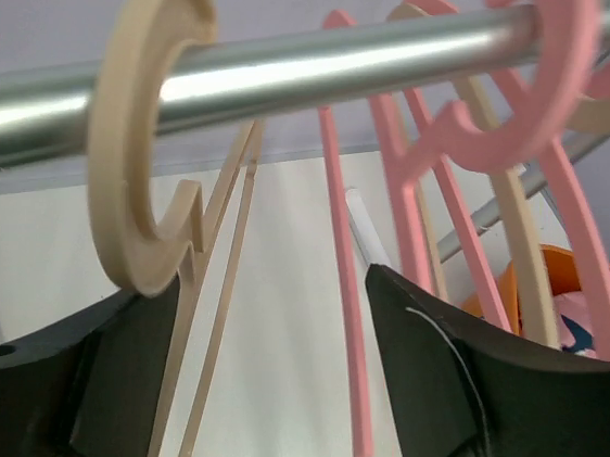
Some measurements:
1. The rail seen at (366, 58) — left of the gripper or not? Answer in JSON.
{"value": false}
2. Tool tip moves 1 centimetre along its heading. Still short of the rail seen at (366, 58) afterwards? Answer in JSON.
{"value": true}
